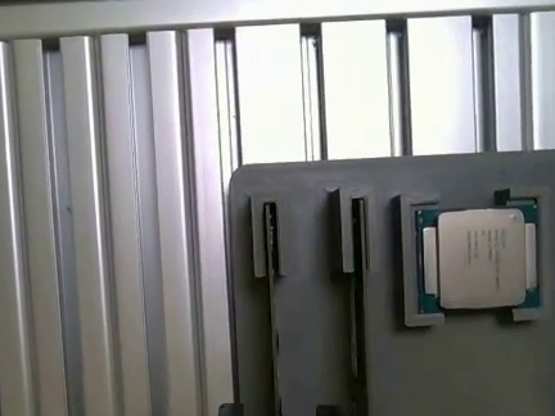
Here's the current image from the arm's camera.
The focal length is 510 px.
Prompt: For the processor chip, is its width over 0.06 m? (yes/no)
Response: No.

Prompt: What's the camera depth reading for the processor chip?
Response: Approximately 0.214 m.

